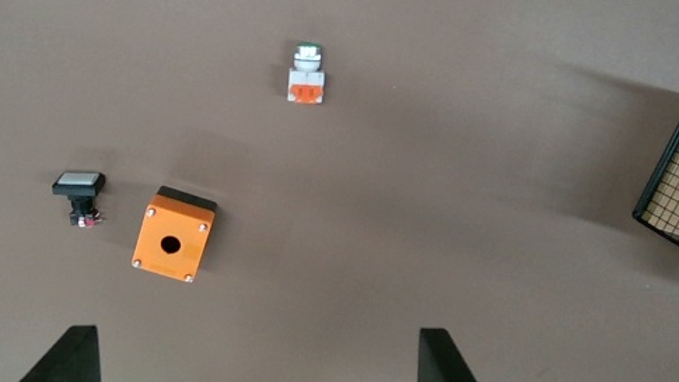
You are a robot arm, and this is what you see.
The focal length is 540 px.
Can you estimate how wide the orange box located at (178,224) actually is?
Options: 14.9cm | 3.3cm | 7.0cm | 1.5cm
7.0cm

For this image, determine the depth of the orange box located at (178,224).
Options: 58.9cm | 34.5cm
58.9cm

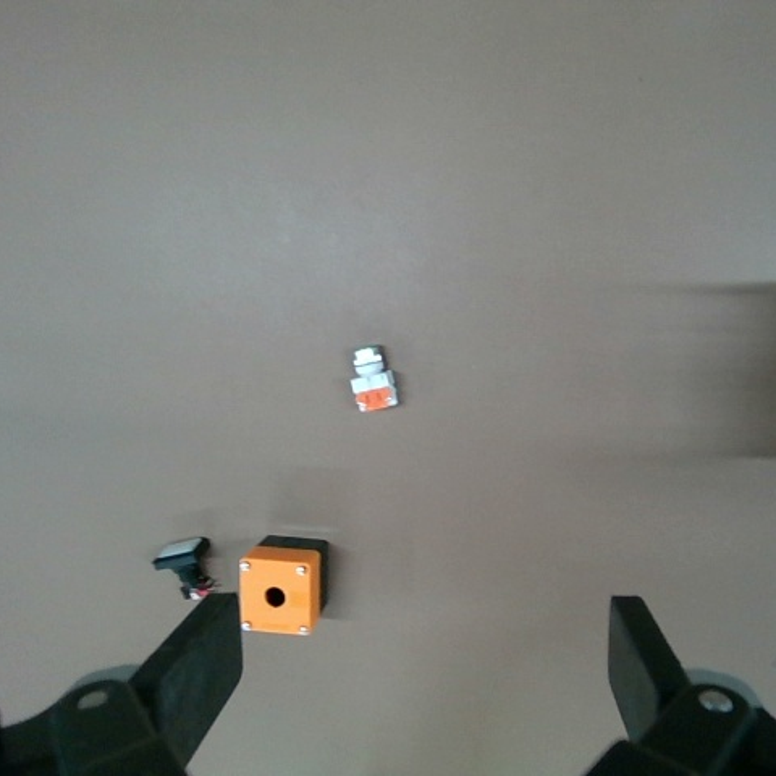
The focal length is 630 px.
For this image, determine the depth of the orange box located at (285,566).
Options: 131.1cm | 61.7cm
61.7cm

